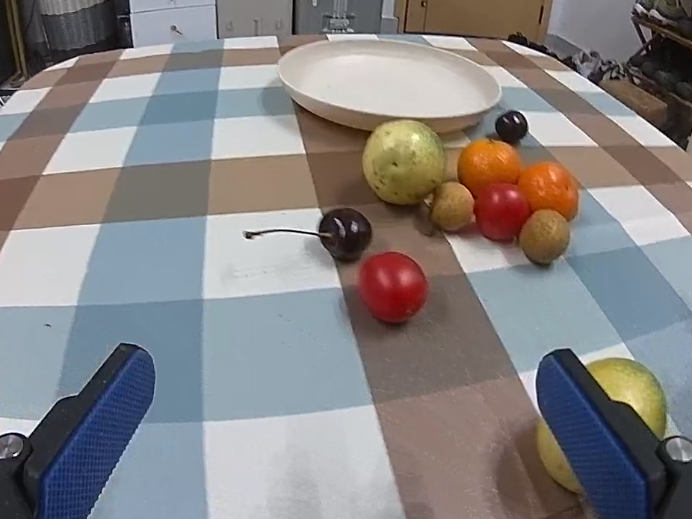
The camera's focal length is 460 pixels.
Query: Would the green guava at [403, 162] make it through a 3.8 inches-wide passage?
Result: yes
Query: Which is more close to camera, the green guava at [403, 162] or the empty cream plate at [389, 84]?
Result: the green guava
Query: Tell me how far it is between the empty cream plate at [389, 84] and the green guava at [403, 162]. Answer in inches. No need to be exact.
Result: 8 inches
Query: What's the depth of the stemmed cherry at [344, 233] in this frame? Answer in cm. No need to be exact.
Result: 23 centimetres
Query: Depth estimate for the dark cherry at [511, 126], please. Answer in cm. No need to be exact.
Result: 35 centimetres
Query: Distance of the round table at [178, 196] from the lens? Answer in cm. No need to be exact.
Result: 27 centimetres
